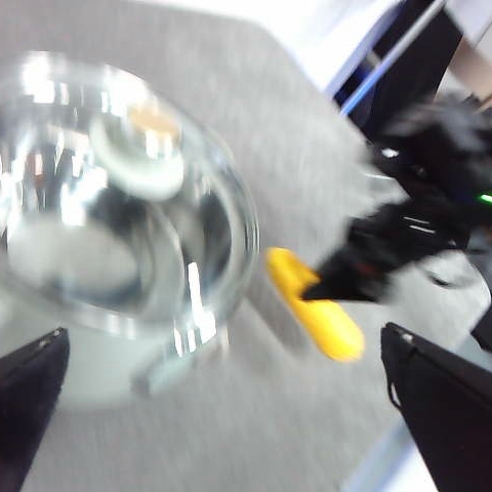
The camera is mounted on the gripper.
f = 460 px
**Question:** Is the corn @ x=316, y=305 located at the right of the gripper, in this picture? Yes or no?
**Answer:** Yes.

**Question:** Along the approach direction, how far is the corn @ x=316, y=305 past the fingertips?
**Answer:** About 12.1 in.

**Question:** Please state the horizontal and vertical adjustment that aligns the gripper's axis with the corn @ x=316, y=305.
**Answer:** Right by 3.6 in, then down by 6.0 in.

